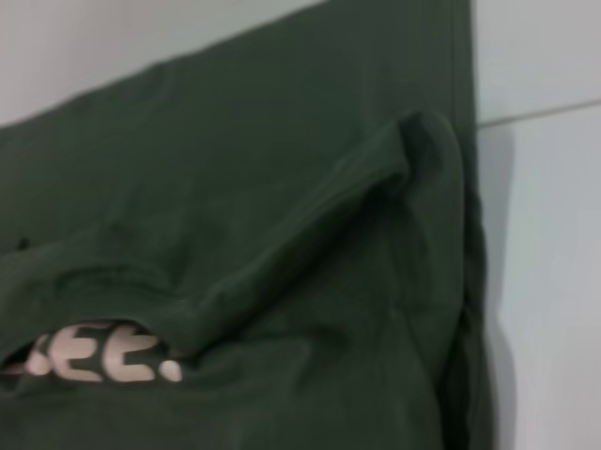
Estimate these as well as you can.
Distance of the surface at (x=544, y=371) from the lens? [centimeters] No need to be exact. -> 25
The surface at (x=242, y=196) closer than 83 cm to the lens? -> Yes.
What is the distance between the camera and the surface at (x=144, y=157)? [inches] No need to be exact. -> 19
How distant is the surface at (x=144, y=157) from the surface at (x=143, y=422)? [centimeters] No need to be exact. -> 22
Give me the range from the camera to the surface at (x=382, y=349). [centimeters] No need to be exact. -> 29
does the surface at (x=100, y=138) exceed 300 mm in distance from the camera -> Yes.
